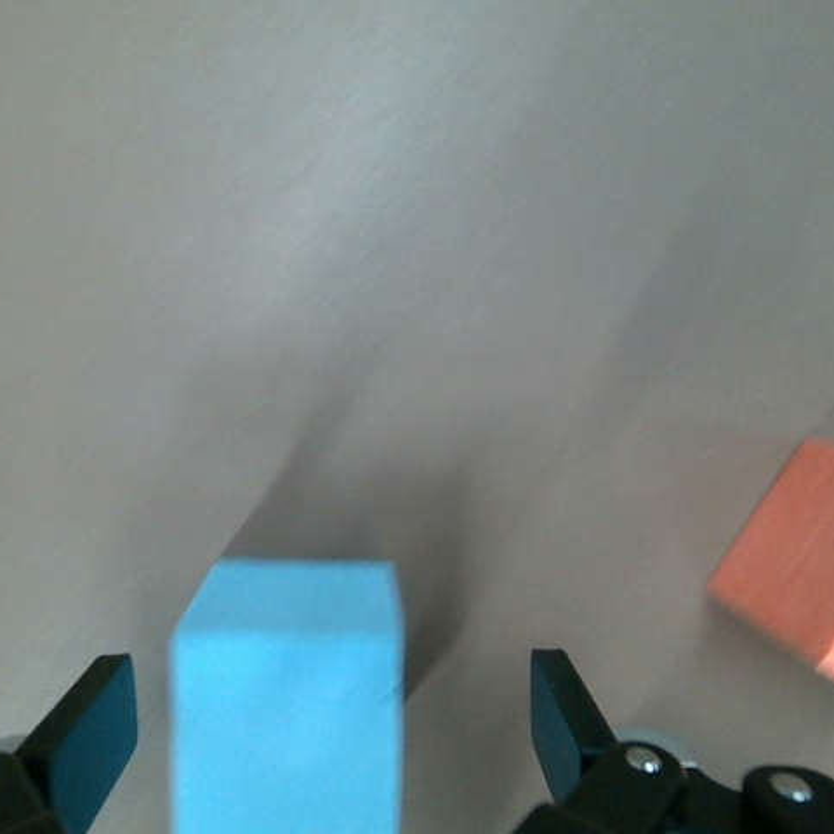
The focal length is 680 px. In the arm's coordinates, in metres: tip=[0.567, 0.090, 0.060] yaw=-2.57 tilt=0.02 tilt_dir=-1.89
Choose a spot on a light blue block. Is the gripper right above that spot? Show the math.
Light blue block: pixel (287, 650)
Where the gripper would land: (334, 650)
Gap right in the image: about -0.012 m
Gap up in the image: about 0.000 m
Image right, in the arm's axes = (cos(yaw), sin(yaw)) = (cos(-2.57), sin(-2.57)) = (-0.841, -0.541)
Image up, in the arm's axes = (-sin(yaw), cos(yaw)) = (0.541, -0.841)
Move = gap right * image right + gap up * image up = -0.012 * (-0.841, -0.541) + 0.000 * (0.541, -0.841) = (0.010, 0.006) m
Target = tip + move = (0.567, 0.090) + (0.010, 0.006) = (0.577, 0.096) m
Distance to move = sqrt(0.010^2 + 0.006^2) = 0.012 m
Lined up (within 0.02 m)? 0.012 < 0.02, so yes
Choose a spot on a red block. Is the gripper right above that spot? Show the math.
Red block: pixel (827, 569)
Where the gripper would land: (334, 650)
Gap right in the image: about 0.142 m
Gap up in the image: about 0.010 m
Image right, in the arm's axes = (cos(yaw), sin(yaw)) = (cos(-2.57), sin(-2.57)) = (-0.841, -0.541)
Image up, in the arm's axes = (-sin(yaw), cos(yaw)) = (0.541, -0.841)
Move = gap right * image right + gap up * image up = 0.142 * (-0.841, -0.541) + 0.010 * (0.541, -0.841) = (-0.114, -0.085) m
Target = tip + move = (0.567, 0.090) + (-0.114, -0.085) = (0.453, 0.005) m
Distance to move = sqrt((-0.114)^2 + (-0.085)^2) = 0.142 m
Lined up (within 0.02 m)? 0.142 >= 0.02, so no
